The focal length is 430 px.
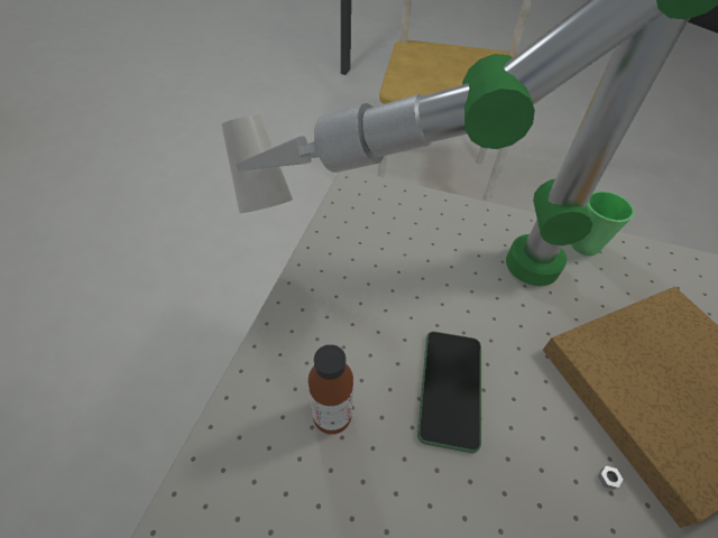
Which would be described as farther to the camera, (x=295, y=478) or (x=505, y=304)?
(x=505, y=304)

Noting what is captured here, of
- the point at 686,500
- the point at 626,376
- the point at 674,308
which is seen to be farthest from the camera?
the point at 674,308

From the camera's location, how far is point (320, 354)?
1.319 ft

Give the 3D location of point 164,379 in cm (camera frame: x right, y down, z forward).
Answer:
(-53.6, 30.5, 118.9)

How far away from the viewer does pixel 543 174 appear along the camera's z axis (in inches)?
71.50

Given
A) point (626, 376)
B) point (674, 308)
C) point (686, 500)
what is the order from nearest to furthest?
point (686, 500) < point (626, 376) < point (674, 308)

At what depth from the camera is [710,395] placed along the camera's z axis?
0.504 m

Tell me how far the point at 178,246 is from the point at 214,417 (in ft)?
3.693

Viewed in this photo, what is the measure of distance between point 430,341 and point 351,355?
0.105 meters

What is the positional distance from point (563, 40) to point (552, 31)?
0.051 feet

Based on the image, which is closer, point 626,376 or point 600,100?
point 600,100

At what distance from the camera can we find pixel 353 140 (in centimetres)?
46.0

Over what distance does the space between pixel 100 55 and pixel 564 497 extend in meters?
2.870

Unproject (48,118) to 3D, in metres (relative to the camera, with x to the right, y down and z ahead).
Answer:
(-1.411, -0.687, 1.963)

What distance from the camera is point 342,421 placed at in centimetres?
47.3

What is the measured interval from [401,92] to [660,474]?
45.47 inches

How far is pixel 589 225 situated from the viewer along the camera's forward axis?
1.787 ft

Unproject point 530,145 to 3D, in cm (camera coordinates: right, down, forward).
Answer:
(77.2, -56.0, 194.7)

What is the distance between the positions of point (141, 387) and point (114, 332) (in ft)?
0.706

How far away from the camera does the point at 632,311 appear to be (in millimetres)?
577

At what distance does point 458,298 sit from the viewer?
2.039ft

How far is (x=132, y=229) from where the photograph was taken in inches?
60.74

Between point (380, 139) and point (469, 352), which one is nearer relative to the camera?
point (380, 139)
